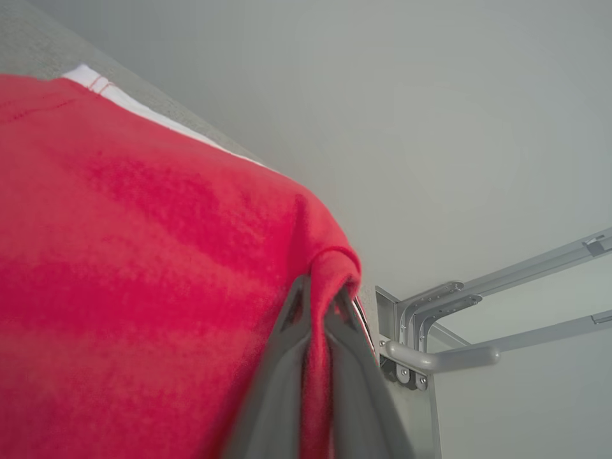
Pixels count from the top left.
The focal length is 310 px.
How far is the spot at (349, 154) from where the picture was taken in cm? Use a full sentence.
In this image, the depth of the spot at (349, 154) is roughly 49.3 cm.
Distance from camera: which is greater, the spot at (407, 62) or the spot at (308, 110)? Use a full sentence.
In terms of distance to the camera, between the spot at (407, 62) and the spot at (308, 110) the larger belongs to the spot at (308, 110).
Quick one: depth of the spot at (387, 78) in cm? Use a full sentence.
The spot at (387, 78) appears at a camera distance of 39.5 cm.
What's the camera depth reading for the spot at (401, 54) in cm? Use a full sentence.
The camera is separated from the spot at (401, 54) by 37.0 cm.
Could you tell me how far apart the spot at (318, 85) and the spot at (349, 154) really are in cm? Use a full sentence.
Measured point to point, the spot at (318, 85) and the spot at (349, 154) are 11.9 cm apart.
